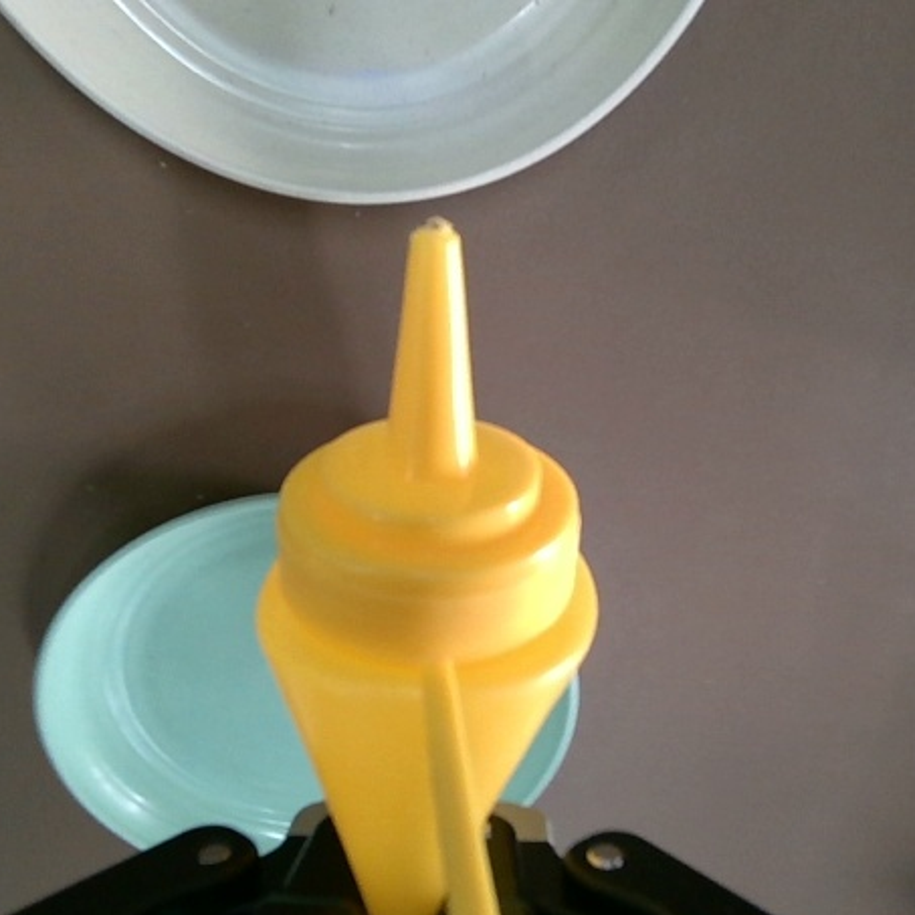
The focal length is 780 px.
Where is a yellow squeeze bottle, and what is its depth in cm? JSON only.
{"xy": [429, 604], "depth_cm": 8.3}
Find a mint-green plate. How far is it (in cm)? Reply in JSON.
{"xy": [168, 732], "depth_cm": 31.4}
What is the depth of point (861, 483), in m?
0.309
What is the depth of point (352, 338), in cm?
25.4
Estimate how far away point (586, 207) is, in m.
0.244
